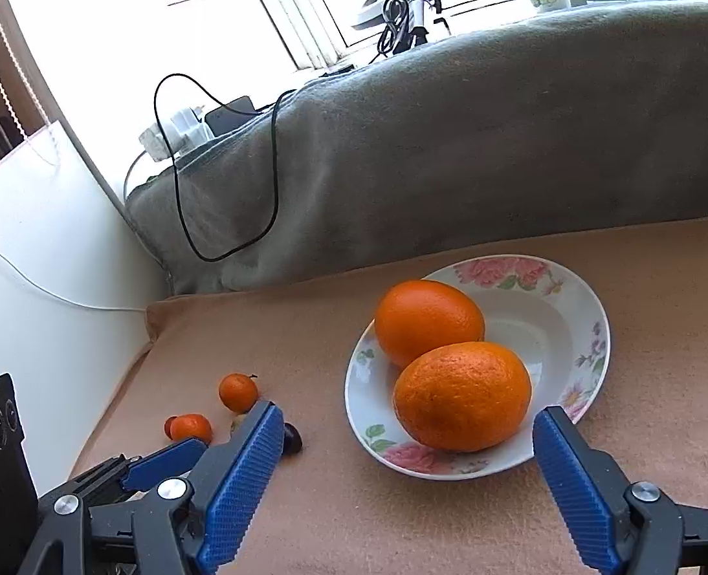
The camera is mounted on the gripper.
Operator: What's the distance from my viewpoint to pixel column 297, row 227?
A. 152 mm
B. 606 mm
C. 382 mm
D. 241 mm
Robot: C. 382 mm
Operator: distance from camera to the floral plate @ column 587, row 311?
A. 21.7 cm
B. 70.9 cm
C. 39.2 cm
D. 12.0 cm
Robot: A. 21.7 cm
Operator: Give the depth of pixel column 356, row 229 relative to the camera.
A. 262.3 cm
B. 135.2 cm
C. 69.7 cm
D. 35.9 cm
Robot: D. 35.9 cm
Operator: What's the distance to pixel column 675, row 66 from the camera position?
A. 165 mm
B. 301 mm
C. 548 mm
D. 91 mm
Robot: A. 165 mm
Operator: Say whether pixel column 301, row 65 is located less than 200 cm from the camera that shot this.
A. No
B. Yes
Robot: B. Yes
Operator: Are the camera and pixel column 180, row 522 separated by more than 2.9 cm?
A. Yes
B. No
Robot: A. Yes
